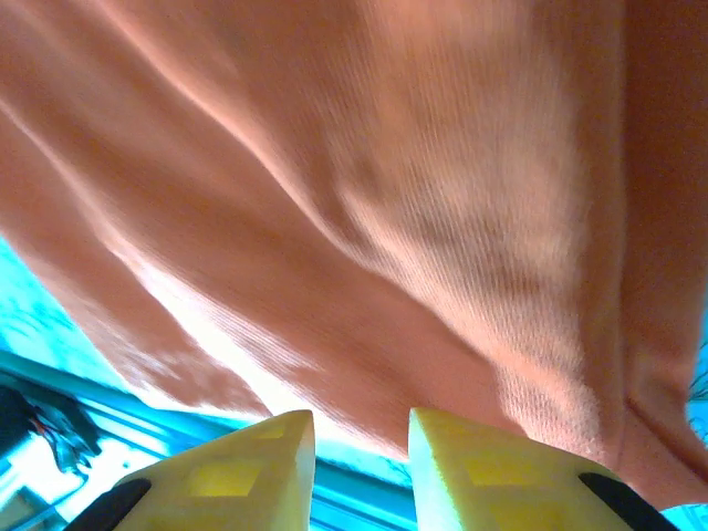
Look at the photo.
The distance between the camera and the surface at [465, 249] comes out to 3.6 inches.
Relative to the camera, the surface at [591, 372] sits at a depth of 4.0 inches.
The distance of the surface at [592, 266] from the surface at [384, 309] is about 2.1 inches.
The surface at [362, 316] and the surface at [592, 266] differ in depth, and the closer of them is the surface at [592, 266].
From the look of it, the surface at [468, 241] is 3.6 inches from the camera.
